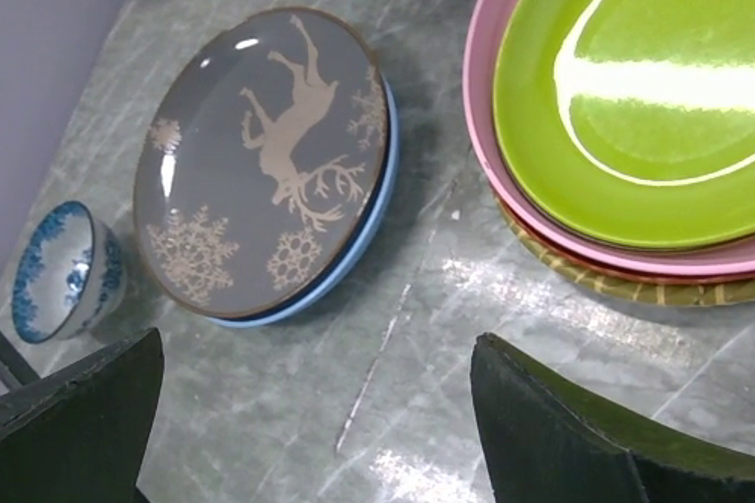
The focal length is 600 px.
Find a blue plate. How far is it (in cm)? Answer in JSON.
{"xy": [376, 215], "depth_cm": 32.6}
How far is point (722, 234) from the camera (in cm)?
20.6
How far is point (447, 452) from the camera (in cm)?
29.3
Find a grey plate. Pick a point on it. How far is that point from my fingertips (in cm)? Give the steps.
Where the fingertips would meet: pixel (312, 347), depth ≈ 14.9 cm
Grey plate: pixel (263, 162), depth ≈ 40.4 cm
Forward = object depth − fingertip depth = 40.4 − 14.9 = 25.5 cm
Right of the fingertips ≈ -4.2 cm
Down from the fingertips ≈ -9.4 cm
Total distance = √(forward² + right² + down²) = √(25.5² + (-4.2)² + (-9.4)²) = 27.5 cm
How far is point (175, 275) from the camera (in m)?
0.41
